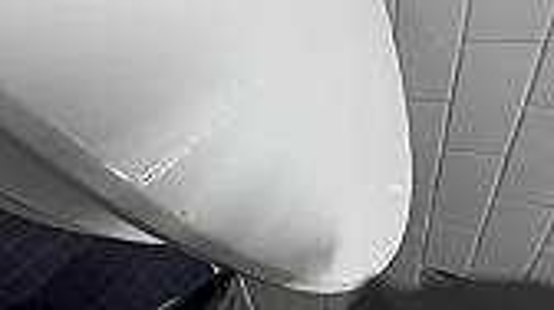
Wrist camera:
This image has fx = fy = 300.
For this photo, is the spot at (479, 130) or the spot at (443, 196) closer to the camera?
=> The spot at (479, 130)
Now determine: the spot at (502, 262) or the spot at (466, 140), which is farther from the camera?
=> The spot at (502, 262)
Estimate how far from the lens the spot at (542, 74) is.
=> 35cm
What's the z-distance of the spot at (525, 179) from the camera?
=> 43cm
How distant is the spot at (479, 123) from the spot at (525, 179)?
=> 11cm
What depth would a depth sensor at the camera report for the spot at (479, 123)?
=> 41cm
How far is it from the spot at (502, 262) over to the spot at (479, 130)?
=> 27cm
